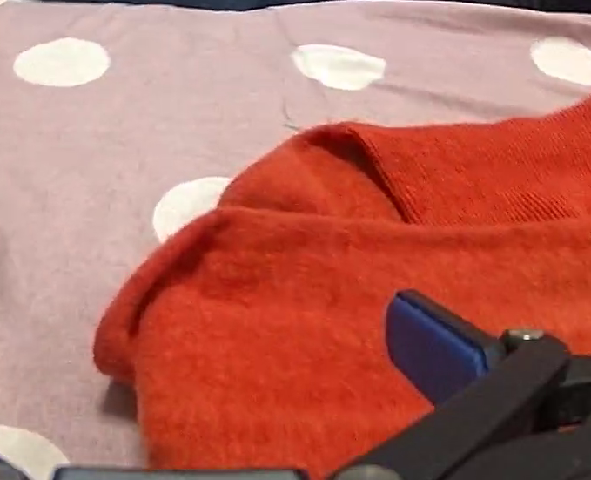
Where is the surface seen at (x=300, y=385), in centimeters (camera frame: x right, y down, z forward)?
(0.3, 5.2, 22.9)

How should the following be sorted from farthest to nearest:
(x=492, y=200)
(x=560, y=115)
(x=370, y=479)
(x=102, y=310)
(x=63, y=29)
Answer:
(x=63, y=29) → (x=560, y=115) → (x=492, y=200) → (x=102, y=310) → (x=370, y=479)

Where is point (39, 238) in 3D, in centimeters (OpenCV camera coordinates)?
(-12.5, 0.1, 30.0)

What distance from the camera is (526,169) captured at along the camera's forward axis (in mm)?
352

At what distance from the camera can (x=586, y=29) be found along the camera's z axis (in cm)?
50.2

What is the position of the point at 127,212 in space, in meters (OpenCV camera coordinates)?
(-0.086, -0.013, 0.323)

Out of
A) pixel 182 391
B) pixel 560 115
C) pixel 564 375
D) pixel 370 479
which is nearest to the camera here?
pixel 370 479

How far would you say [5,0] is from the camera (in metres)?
0.489

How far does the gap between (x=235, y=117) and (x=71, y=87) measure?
0.366ft

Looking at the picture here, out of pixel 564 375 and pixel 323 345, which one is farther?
pixel 323 345

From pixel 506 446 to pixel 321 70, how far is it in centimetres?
40.3

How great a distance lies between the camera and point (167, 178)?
1.139ft

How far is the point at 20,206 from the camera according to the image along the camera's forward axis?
31.3 centimetres

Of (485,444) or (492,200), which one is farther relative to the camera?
(492,200)

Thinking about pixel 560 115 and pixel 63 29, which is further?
pixel 63 29

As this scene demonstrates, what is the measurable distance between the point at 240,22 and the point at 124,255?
10.49 inches

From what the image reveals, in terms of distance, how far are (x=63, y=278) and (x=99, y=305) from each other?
0.079ft

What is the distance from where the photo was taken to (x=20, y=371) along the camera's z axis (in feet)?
0.796

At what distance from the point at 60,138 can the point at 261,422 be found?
0.735 feet

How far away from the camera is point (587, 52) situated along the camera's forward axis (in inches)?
19.36

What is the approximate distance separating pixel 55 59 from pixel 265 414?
1.034 ft

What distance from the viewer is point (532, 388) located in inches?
3.47

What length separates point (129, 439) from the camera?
9.04 inches
